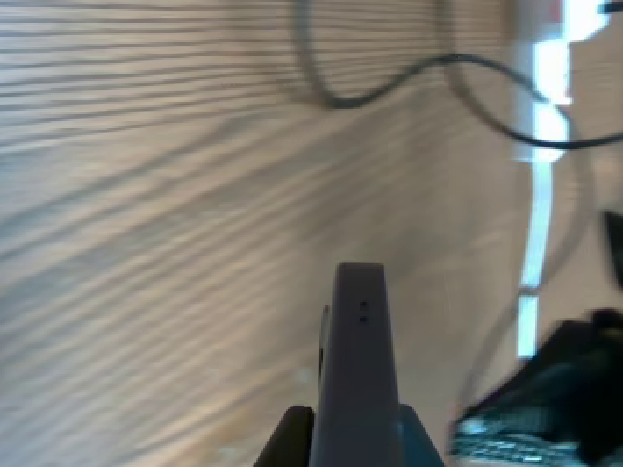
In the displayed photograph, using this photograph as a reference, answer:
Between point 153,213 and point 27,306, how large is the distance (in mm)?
55

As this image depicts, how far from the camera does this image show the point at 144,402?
0.227 metres

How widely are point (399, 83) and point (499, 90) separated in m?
0.150

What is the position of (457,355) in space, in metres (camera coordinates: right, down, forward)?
(0.116, 0.097, 0.449)

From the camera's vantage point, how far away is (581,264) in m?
0.698

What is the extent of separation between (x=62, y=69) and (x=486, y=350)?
41.8 cm

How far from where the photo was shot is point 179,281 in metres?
0.233

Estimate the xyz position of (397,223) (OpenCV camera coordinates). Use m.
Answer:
(0.054, -0.006, 0.356)

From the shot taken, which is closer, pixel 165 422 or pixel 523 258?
pixel 165 422

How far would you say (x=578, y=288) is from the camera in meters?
0.697

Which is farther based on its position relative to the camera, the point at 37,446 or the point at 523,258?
the point at 523,258

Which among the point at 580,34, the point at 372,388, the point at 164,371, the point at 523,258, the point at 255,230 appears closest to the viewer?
the point at 372,388

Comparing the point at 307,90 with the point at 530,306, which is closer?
the point at 307,90

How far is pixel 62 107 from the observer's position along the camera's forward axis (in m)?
0.189

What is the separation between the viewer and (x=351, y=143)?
0.309 meters

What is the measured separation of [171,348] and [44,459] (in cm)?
5.9

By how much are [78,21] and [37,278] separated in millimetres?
85

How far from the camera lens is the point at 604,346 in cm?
23.4

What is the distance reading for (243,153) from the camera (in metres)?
0.251

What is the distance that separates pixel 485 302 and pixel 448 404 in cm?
9.2

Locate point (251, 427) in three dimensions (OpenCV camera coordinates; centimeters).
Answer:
(-2.8, 9.3, 27.5)

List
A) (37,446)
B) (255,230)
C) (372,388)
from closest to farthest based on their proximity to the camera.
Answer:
(372,388)
(37,446)
(255,230)

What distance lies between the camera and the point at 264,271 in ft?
0.882
